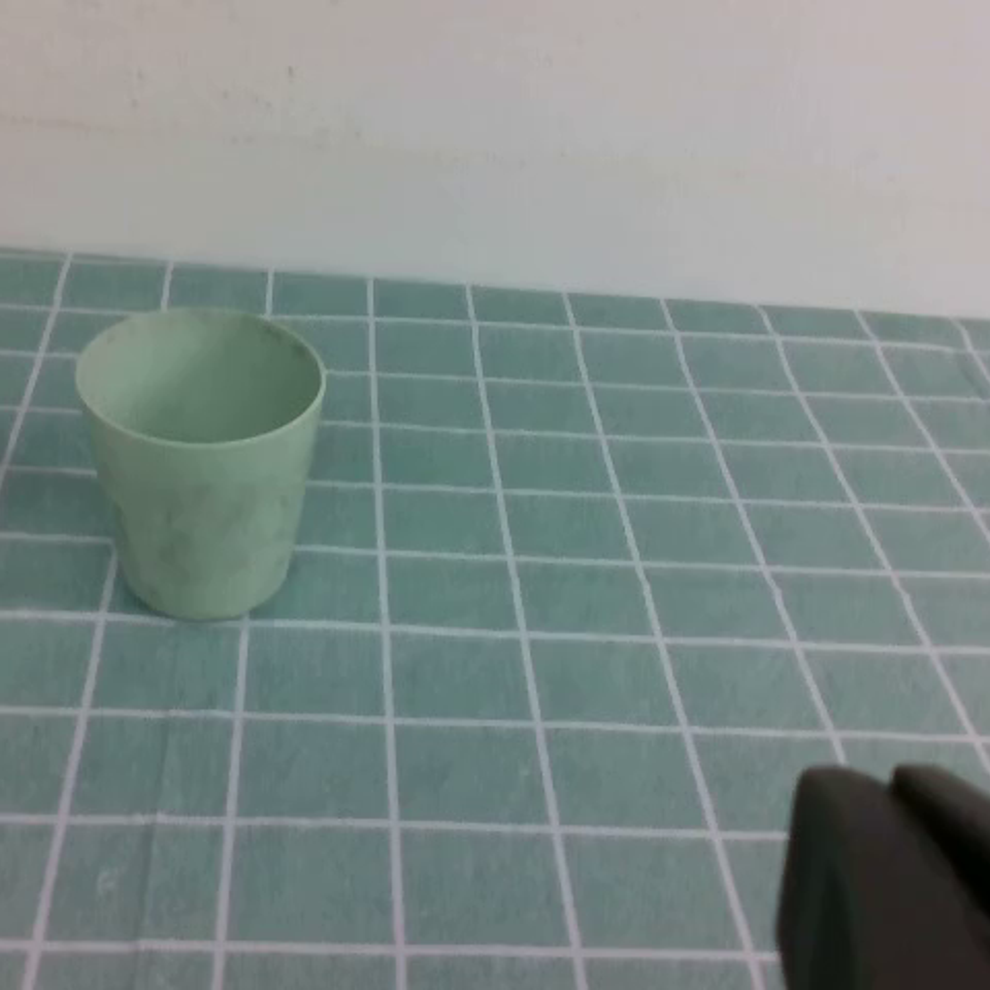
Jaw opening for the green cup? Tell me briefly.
roughly 6.7 cm
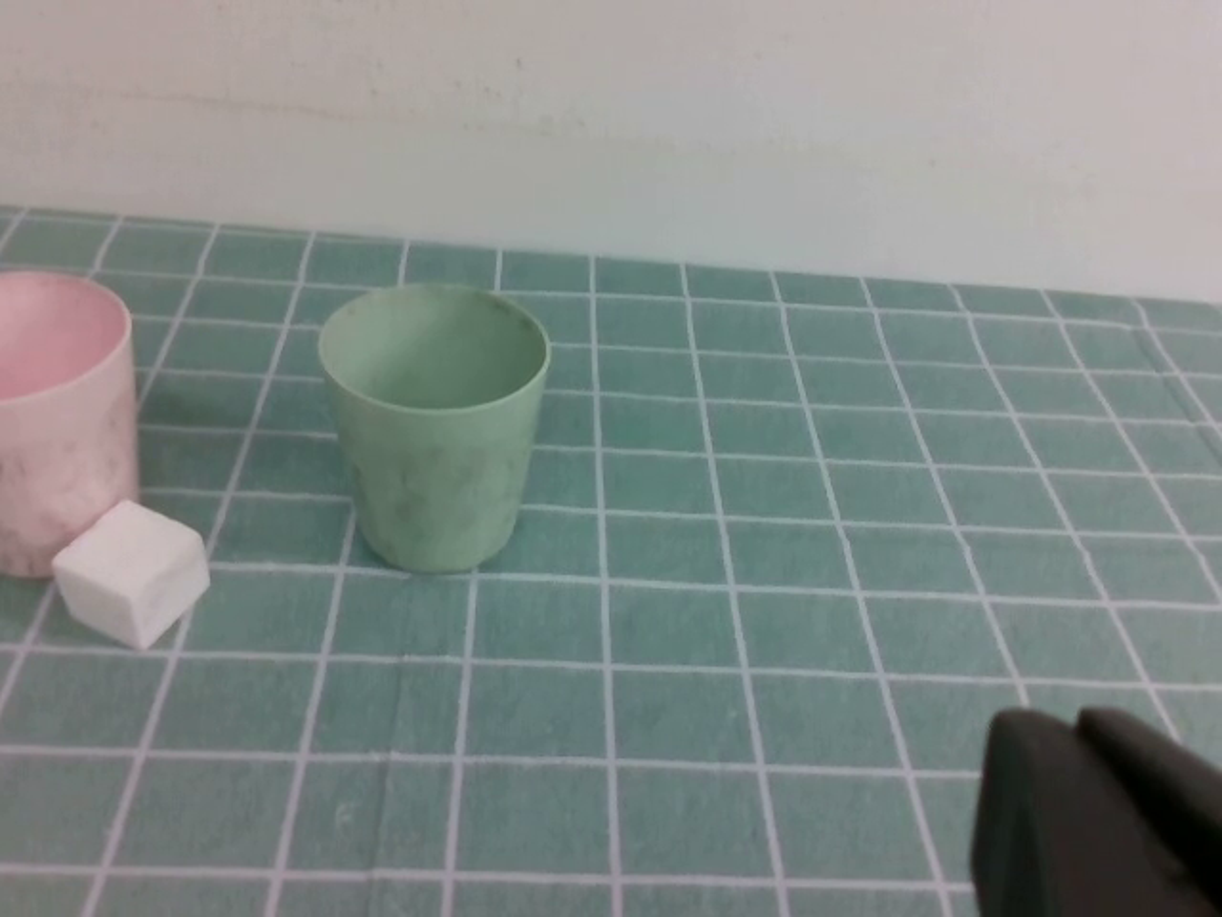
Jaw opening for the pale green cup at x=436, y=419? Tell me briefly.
roughly 6.7 cm
